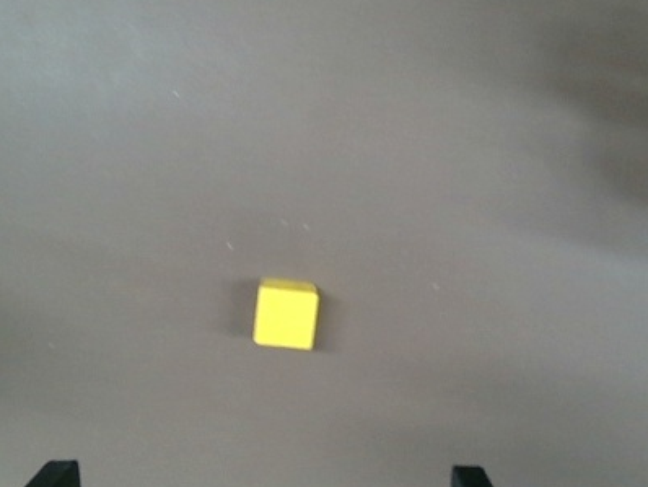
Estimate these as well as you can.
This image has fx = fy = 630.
(1) Can I get the width of the yellow block? No need to be exact.
Solution: 51mm
(2) Depth to the yellow block, please. No need to be exact.
Solution: 537mm
